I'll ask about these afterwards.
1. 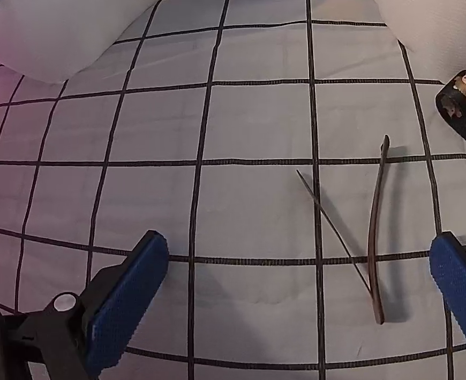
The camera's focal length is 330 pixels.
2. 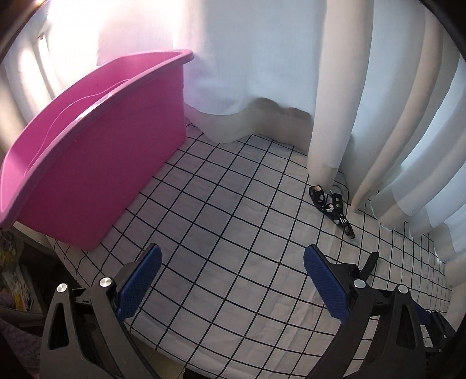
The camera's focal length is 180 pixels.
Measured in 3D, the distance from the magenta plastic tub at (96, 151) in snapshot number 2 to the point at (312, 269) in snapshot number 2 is 0.235m.
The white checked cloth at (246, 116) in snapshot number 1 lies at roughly 0.138m from the camera.
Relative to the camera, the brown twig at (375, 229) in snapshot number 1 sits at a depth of 0.111m.
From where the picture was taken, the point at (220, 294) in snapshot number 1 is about 0.117m away.
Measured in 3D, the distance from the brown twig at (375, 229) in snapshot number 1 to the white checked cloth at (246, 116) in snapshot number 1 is 0.070m.
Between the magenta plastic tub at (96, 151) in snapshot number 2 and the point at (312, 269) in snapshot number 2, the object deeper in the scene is the magenta plastic tub at (96, 151) in snapshot number 2.
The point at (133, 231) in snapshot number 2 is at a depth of 0.252m.
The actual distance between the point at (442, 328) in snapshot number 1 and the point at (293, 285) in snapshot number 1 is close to 0.058m.
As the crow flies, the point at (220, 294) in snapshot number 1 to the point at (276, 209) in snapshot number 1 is 0.039m.
